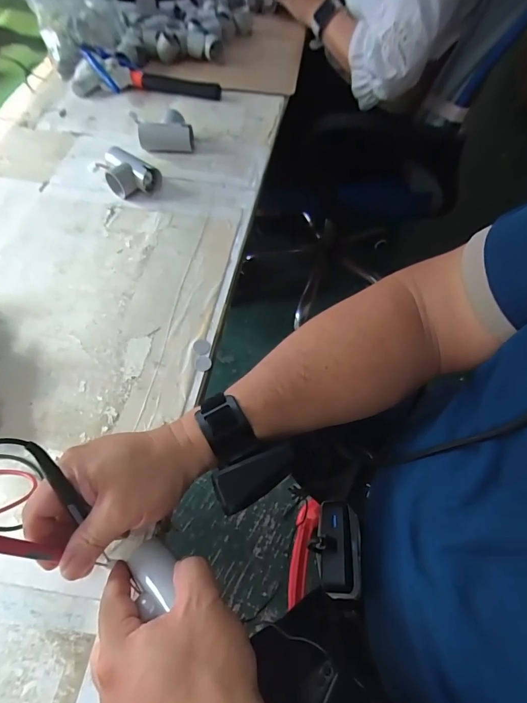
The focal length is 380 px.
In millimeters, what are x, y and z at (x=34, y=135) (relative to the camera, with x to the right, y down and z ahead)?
(-353, -326, 645)

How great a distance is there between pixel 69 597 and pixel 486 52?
3.223ft

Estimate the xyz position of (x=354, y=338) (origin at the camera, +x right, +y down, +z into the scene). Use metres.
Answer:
(0.073, -0.007, 0.302)

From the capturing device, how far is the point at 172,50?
756 mm

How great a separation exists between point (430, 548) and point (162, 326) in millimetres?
341

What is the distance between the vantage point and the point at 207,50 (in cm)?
75.1

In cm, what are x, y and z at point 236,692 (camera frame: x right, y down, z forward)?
(-1.4, 18.3, 18.6)

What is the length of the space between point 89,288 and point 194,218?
165 millimetres

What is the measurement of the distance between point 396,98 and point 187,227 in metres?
0.533

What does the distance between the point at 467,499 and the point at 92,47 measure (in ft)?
2.830

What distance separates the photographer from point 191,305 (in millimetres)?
452

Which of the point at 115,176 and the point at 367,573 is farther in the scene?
the point at 115,176

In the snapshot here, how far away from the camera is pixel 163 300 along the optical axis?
0.462 metres

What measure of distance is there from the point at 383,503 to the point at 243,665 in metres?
0.174

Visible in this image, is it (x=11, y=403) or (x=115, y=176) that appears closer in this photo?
(x=11, y=403)

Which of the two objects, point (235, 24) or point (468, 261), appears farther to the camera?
point (235, 24)

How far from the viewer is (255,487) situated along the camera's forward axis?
0.287 m

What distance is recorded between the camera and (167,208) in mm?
549

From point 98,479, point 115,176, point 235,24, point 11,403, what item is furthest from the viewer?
point 235,24

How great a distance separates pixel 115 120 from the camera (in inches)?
25.56

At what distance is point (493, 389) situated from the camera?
0.257m

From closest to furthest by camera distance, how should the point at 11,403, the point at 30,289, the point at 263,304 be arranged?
the point at 11,403 → the point at 30,289 → the point at 263,304

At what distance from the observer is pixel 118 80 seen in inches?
27.35
